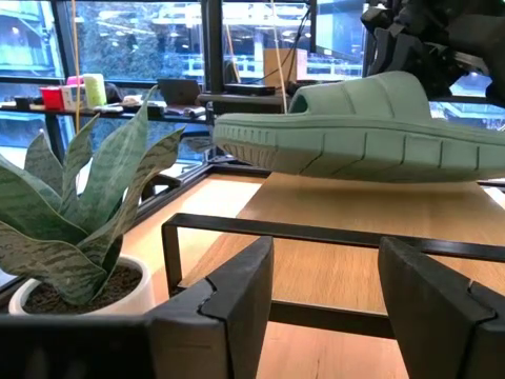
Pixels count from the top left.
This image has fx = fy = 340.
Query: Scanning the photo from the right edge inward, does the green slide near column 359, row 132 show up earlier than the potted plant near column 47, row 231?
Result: Yes.
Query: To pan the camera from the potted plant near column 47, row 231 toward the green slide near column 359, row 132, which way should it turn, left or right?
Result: Right.
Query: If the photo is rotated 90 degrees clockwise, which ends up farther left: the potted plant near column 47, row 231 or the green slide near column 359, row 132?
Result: The potted plant.
